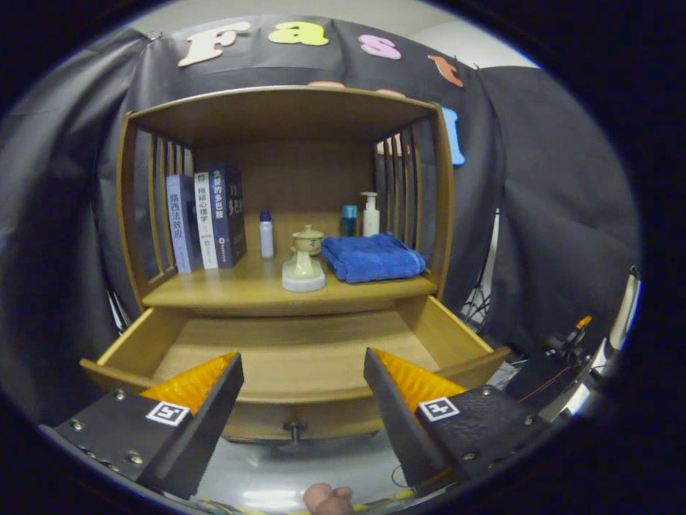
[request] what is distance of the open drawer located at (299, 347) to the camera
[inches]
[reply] The depth is 15.4 in.
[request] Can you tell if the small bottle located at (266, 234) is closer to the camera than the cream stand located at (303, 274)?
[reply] No
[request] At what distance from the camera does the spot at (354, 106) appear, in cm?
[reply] The spot at (354, 106) sits about 36.2 cm away.
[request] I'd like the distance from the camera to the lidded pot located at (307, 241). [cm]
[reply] Close to 56.0 cm.
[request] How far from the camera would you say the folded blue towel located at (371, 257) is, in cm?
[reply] About 41.9 cm.
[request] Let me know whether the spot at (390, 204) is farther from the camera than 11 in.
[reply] Yes
